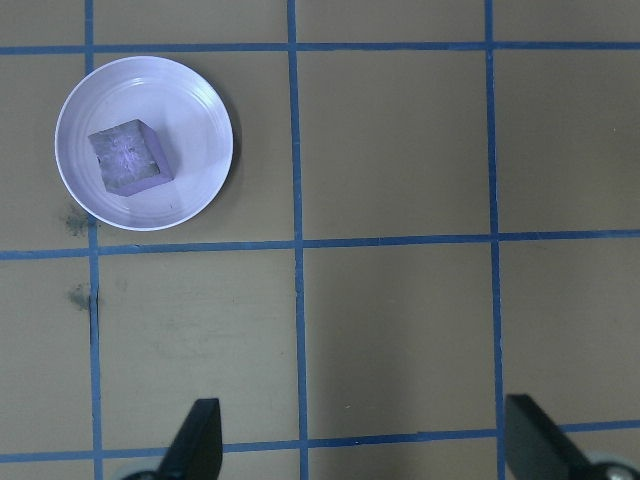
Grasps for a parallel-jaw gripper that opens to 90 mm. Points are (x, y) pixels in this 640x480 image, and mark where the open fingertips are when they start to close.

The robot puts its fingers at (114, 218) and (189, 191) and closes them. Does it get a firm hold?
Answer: No

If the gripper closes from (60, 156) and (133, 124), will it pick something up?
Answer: No

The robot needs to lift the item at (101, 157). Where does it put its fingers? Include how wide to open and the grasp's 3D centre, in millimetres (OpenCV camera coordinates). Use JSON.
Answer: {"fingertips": [[98, 178], [170, 146]], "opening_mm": 86, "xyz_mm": [-212, -83, 514]}

